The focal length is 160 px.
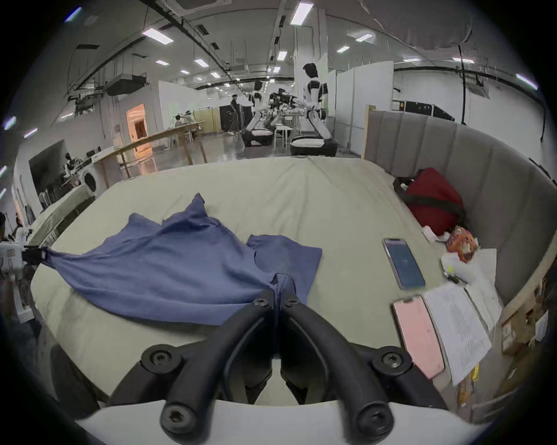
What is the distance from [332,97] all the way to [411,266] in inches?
167.09

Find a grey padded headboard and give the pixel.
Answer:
(482, 169)

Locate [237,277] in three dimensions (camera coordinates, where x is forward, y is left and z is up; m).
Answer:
(0.270, 0.071, -0.096)

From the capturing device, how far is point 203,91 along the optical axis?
17.616 ft

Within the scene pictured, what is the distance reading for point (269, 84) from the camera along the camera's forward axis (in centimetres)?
567.6

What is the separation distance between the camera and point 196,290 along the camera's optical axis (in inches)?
9.51

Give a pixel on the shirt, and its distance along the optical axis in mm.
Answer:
(169, 264), 281 mm

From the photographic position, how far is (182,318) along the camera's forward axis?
0.629 ft

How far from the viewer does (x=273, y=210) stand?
0.465 m

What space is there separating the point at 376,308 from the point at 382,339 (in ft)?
0.190

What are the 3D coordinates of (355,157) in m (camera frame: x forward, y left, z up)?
(2.658, -1.408, 1.195)

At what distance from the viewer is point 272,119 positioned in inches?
164.06

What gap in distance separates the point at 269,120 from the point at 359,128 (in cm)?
278.9

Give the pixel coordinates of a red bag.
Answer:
(433, 198)

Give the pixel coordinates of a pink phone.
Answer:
(417, 334)

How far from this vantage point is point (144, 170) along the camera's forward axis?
332.2cm

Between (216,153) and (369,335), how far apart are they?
393.9 cm

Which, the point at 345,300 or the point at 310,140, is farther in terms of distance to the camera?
the point at 310,140

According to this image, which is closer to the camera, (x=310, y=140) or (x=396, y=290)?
(x=396, y=290)

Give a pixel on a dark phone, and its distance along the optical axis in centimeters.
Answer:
(403,263), 28.6 centimeters

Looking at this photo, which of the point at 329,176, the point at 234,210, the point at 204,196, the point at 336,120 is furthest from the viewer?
the point at 336,120

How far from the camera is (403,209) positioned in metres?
0.458
